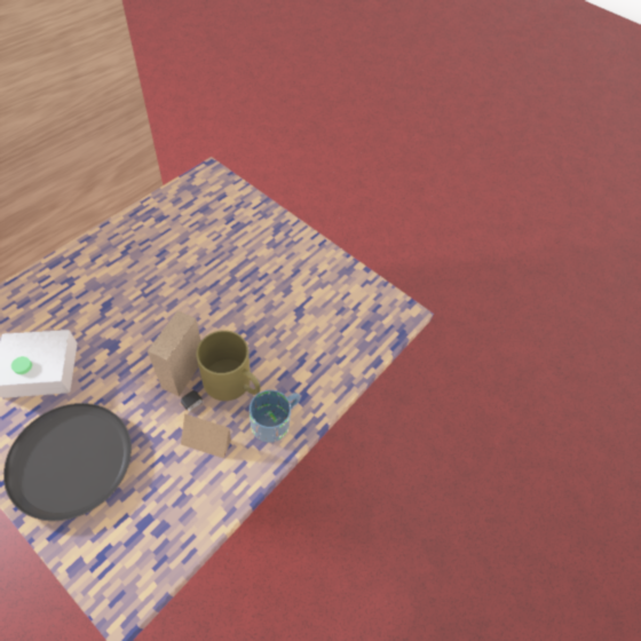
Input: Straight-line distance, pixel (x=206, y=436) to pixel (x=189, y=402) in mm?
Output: about 84 mm
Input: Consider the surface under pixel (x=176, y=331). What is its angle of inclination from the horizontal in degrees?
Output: about 1°
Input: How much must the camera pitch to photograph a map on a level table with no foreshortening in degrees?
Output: about 34°
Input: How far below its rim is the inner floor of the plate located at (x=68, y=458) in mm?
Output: about 15 mm
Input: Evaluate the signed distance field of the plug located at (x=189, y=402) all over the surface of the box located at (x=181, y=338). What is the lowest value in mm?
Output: about 9 mm
